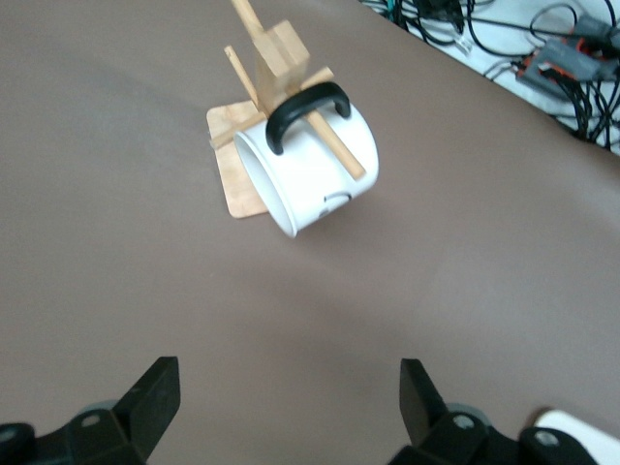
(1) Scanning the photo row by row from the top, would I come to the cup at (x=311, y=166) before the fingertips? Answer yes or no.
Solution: yes
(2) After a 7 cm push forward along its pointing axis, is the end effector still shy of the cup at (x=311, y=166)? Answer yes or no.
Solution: yes
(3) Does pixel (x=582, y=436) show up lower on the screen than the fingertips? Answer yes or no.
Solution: yes
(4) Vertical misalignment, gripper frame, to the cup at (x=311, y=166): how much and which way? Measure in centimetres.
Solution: up by 10.3 cm
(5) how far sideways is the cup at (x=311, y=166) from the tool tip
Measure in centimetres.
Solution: right by 0.9 cm
